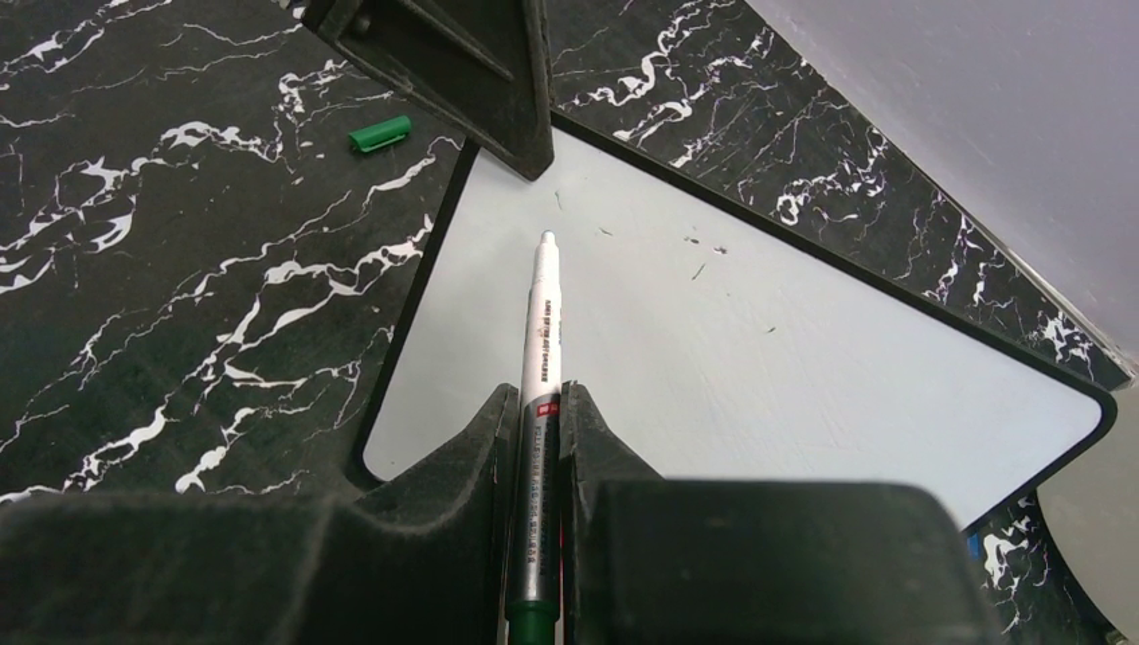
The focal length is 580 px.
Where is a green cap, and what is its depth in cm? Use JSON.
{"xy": [386, 133], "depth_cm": 38.8}
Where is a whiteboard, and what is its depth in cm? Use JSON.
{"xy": [760, 370], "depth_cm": 25.3}
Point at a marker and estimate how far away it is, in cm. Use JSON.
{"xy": [535, 558], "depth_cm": 10.6}
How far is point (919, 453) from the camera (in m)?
0.271
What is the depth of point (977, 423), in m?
0.260
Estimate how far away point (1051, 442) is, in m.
0.262
